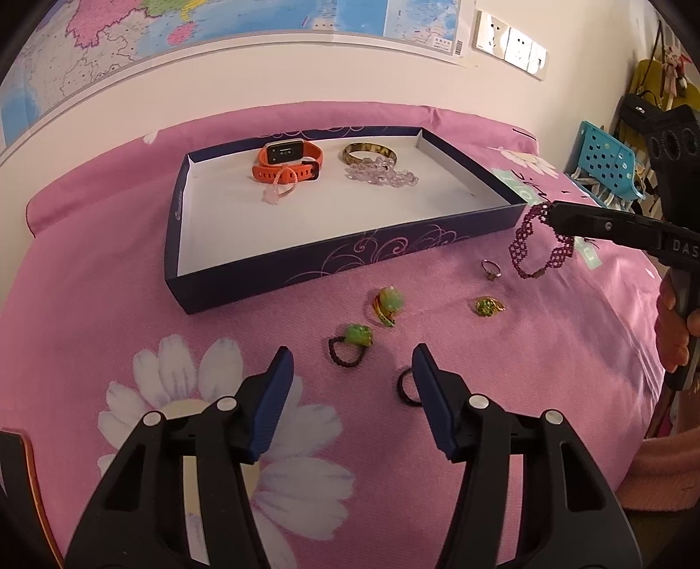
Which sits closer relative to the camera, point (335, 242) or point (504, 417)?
point (504, 417)

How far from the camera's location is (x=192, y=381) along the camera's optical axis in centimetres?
11.5

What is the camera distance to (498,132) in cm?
44.4

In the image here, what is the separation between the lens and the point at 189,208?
0.200m

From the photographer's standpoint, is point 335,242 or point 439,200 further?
point 439,200

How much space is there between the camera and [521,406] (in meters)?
0.121

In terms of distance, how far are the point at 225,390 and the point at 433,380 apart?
3.85 inches

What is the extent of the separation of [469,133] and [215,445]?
555 millimetres

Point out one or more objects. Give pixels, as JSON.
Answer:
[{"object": "green bead ring", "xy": [352, 344]}, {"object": "purple bracelet", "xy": [536, 244]}, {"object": "watch", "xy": [287, 161]}, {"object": "pink bedspread", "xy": [109, 306]}, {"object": "small silver ring", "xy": [489, 268]}, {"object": "black ring", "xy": [404, 387]}]

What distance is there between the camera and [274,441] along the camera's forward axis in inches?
4.08

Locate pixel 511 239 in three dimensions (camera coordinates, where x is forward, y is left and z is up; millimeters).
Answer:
(223, -152, 41)

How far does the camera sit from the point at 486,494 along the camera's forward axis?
4.0cm

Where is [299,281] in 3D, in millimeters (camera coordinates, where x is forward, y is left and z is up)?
(161, 32, 1)

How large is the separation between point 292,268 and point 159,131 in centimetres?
30.7

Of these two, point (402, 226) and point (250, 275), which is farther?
point (402, 226)

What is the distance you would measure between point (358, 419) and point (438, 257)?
0.129 meters

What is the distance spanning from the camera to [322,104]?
0.317 m

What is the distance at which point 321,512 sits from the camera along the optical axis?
3.31 inches
